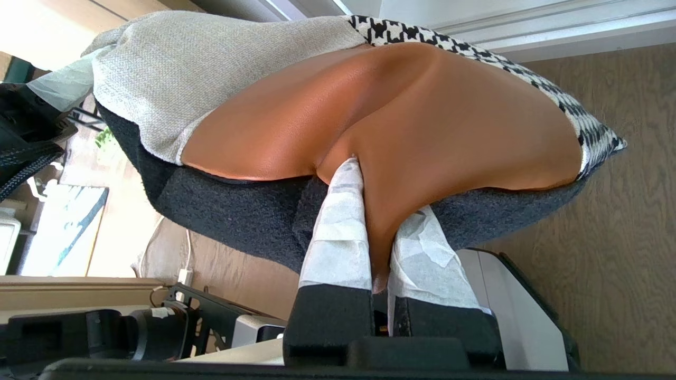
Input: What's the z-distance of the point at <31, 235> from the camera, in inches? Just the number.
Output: 98.0
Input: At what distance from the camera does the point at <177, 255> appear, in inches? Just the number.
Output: 57.8
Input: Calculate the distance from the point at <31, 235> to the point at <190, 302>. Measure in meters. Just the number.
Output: 2.631
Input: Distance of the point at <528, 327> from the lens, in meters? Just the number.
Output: 0.507
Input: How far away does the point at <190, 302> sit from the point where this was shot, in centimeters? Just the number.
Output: 72.8
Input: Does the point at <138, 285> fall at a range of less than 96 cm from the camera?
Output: No
